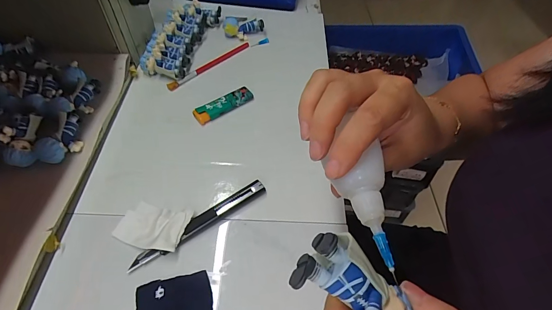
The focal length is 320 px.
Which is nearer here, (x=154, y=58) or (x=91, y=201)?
(x=91, y=201)

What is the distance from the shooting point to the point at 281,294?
28.1cm

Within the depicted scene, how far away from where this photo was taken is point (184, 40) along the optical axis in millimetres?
475

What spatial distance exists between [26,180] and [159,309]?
0.20 metres

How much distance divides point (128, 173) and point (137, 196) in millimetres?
36

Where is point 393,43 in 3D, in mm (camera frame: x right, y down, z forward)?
(415, -394, 1143)

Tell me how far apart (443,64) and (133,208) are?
112.4 centimetres

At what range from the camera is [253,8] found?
0.58 metres

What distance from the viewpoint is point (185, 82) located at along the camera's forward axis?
0.45 m

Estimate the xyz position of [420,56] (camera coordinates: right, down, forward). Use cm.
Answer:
(50.8, -34.5, 113.9)

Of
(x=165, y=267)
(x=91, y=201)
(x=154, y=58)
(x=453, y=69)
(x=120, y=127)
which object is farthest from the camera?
(x=453, y=69)

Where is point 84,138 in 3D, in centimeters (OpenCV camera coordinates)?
(-21.0, -1.8, 35.6)

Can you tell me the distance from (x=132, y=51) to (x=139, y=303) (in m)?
0.33

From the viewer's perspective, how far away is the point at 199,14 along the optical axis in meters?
0.51

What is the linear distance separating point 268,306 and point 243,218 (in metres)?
0.09

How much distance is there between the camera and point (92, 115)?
0.38 metres

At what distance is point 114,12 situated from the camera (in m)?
0.39

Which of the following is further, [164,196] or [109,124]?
[109,124]

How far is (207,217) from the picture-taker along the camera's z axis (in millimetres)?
316

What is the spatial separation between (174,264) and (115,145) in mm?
156

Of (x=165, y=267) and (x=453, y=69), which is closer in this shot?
(x=165, y=267)

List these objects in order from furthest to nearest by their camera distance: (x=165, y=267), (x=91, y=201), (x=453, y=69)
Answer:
1. (x=453, y=69)
2. (x=91, y=201)
3. (x=165, y=267)

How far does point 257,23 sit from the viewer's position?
0.51 metres
